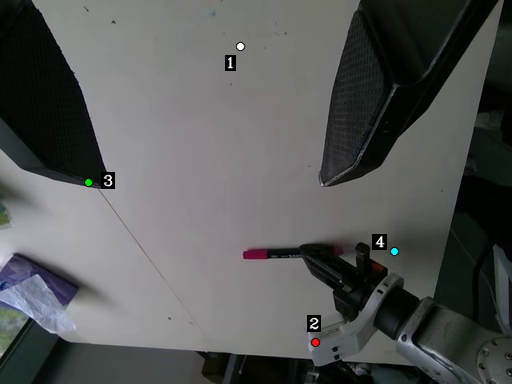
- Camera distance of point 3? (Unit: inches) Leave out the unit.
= 3.6
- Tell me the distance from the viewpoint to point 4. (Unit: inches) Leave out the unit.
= 14.8
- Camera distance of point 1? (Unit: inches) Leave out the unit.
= 9.6
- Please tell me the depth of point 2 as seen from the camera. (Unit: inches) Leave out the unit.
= 12.4
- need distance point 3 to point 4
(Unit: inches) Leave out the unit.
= 14.3
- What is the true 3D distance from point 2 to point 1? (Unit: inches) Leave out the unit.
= 11.2
